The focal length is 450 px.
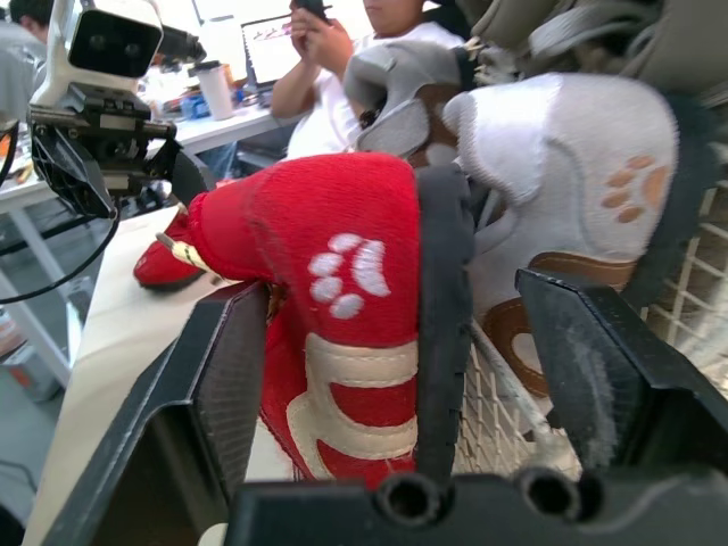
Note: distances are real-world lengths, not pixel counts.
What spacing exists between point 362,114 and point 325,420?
19.0 cm

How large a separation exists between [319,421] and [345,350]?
2.7 cm

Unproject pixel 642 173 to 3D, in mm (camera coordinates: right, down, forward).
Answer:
(68, -24, 106)

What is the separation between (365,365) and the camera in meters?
0.103

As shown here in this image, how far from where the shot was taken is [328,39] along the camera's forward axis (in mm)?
1021

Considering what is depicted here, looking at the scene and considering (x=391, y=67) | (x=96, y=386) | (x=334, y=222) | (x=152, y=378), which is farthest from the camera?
(x=96, y=386)

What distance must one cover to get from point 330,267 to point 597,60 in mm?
103

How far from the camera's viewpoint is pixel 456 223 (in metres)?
0.100

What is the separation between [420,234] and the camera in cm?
9.7

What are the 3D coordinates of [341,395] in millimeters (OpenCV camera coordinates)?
(-5, 30, 108)

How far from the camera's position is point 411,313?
9.7 centimetres

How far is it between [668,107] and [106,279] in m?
0.565

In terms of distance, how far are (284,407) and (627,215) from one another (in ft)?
0.339

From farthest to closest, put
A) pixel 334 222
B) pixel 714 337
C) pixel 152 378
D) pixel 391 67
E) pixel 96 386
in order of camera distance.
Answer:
pixel 96 386, pixel 391 67, pixel 714 337, pixel 334 222, pixel 152 378

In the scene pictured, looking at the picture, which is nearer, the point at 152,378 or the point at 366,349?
the point at 152,378

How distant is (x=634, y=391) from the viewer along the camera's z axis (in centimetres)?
6.4

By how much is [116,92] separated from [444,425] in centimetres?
26.4

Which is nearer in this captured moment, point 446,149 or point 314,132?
point 446,149

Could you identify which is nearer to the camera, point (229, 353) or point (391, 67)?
point (229, 353)

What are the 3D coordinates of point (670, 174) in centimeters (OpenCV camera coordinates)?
(7.6, -2.4, 10.7)

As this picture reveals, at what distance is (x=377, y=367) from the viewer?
103 millimetres

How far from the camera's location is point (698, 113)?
10.6 cm

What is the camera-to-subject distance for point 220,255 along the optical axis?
0.104 meters
